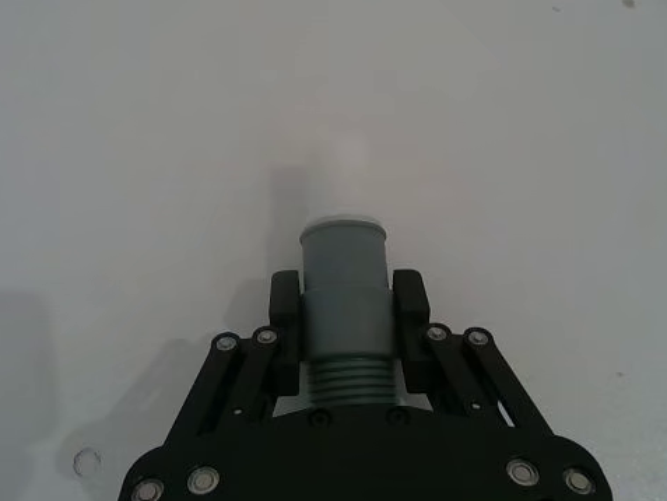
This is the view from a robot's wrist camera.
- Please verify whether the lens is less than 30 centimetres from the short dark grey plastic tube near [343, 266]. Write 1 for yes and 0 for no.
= 1
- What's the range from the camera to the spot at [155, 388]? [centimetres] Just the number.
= 18
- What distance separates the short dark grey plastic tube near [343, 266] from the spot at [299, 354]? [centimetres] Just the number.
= 3
